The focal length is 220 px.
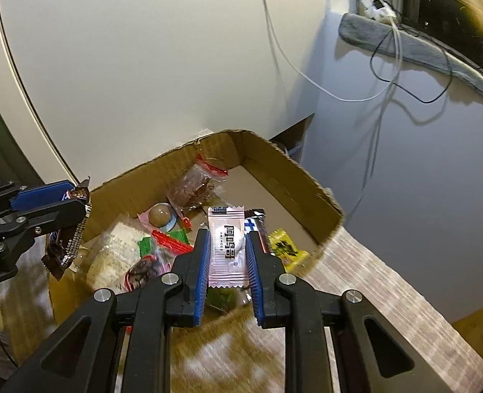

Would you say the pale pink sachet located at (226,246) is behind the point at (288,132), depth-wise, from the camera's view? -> no
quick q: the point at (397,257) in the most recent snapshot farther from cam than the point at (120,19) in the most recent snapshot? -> yes
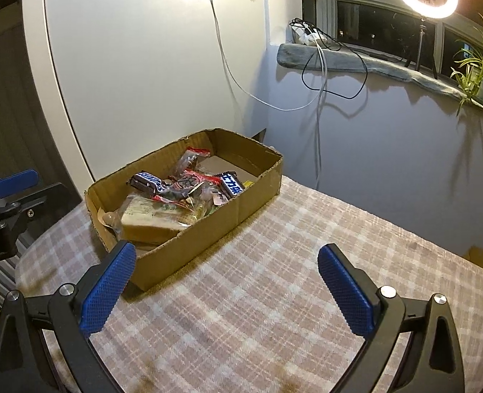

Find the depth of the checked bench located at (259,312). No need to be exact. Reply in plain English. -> Seen from the camera, the checked bench located at (259,312) lies at a depth of 209 mm.
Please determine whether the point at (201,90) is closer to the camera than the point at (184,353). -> no
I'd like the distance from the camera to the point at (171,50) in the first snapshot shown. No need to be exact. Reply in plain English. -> The z-distance from the camera to the point at (171,50) in the first snapshot shown is 243 mm.
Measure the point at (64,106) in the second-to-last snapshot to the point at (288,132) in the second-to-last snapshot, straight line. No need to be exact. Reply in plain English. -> The distance of the point at (64,106) in the second-to-last snapshot from the point at (288,132) in the second-to-last snapshot is about 629 mm.
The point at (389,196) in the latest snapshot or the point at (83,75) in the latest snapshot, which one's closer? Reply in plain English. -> Looking at the point at (83,75) in the latest snapshot and the point at (389,196) in the latest snapshot, the camera sits closer to the point at (83,75) in the latest snapshot.
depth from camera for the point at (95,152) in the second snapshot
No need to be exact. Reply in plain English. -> From the lens, the point at (95,152) in the second snapshot is about 332 mm away.
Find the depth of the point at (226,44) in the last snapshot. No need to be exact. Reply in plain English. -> Measured from the camera, the point at (226,44) in the last snapshot is 470 mm away.
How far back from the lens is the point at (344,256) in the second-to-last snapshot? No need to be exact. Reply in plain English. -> The photo places the point at (344,256) in the second-to-last snapshot at a depth of 212 mm.
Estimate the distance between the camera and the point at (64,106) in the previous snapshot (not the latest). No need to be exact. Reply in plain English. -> The range from the camera to the point at (64,106) in the previous snapshot (not the latest) is 187 mm.
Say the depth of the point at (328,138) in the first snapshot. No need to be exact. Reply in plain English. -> In camera coordinates, the point at (328,138) in the first snapshot has a depth of 638 mm.
